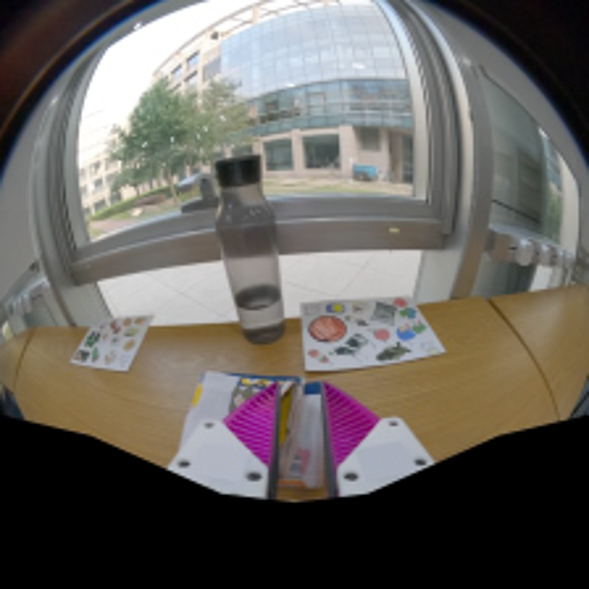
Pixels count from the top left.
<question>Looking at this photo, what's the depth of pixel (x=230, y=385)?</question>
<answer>25.8 cm</answer>
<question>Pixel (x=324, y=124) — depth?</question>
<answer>36.0 cm</answer>
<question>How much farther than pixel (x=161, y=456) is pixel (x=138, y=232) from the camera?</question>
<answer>22.0 cm</answer>
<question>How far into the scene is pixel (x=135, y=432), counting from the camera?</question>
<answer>22.2 cm</answer>
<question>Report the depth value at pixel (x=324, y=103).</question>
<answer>33.3 cm</answer>
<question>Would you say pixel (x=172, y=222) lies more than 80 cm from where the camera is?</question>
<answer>no</answer>
